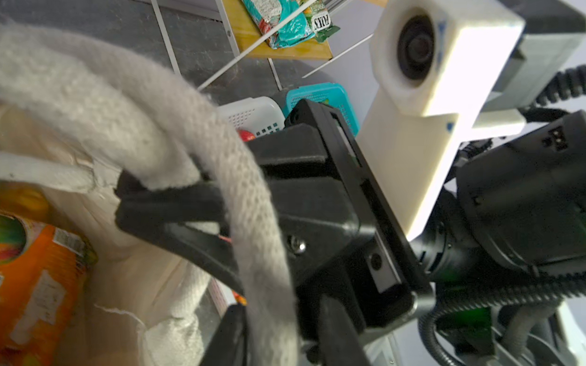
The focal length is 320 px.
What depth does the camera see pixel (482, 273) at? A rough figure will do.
Pixel (482, 273) sits about 19cm away.

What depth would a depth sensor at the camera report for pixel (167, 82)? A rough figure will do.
8cm from the camera.

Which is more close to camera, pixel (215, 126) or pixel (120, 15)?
Pixel (215, 126) is the nearer one.

